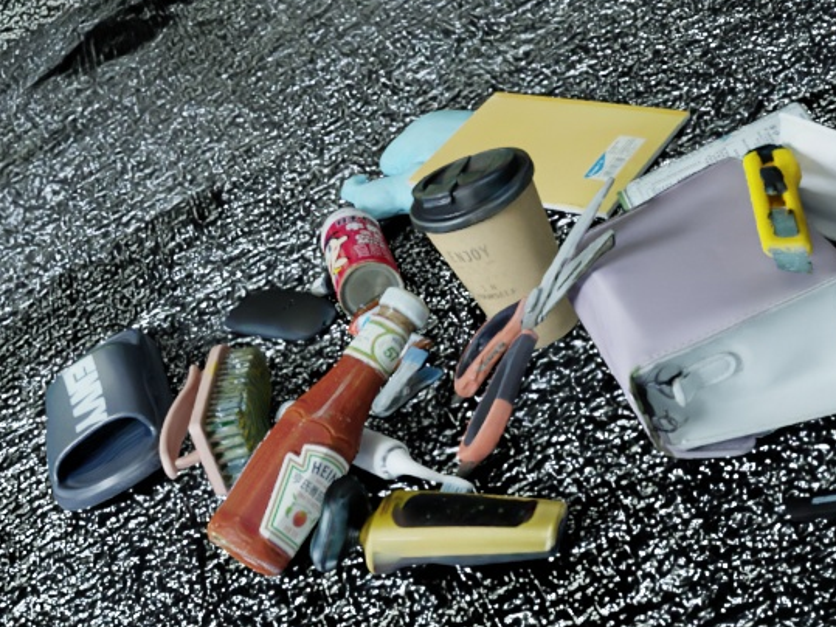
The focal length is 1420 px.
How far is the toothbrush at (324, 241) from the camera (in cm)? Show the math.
Opposite edges: (342, 207), (318, 291)
True span parallel to the image plane ≈ 8.0 cm
Span in pixels = √((342 - 318)² + (291 - 207)²) = 87 px
Distance = focal length · true span / span in pixels = 1420 · 8.0 / 87 = 130.6 cm
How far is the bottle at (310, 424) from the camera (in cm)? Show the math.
Opposite edges: (410, 294), (239, 560)
True span parallel to the image plane ≈ 20.9 cm
Span in pixels = √((410 - 239)² + (560 - 294)²) = 316 px
Distance = focal length · true span / span in pixels = 1420 · 20.9 / 316 = 93.9 cm
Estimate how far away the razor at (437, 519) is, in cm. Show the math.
Opposite edges: (314, 527), (560, 540)
True span parallel to the image plane ≈ 14.5 cm
Span in pixels = √((560 - 314)² + (540 - 527)²) = 246 px
Distance = focal length · true span / span in pixels = 1420 · 14.5 / 246 = 83.7 cm
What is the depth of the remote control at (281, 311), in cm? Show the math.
Opposite edges: (232, 308), (333, 320)
True span parallel to the image plane ≈ 8.7 cm
Span in pixels = √((333 - 232)² + (320 - 308)²) = 102 px
Distance = focal length · true span / span in pixels = 1420 · 8.7 / 102 = 121.1 cm
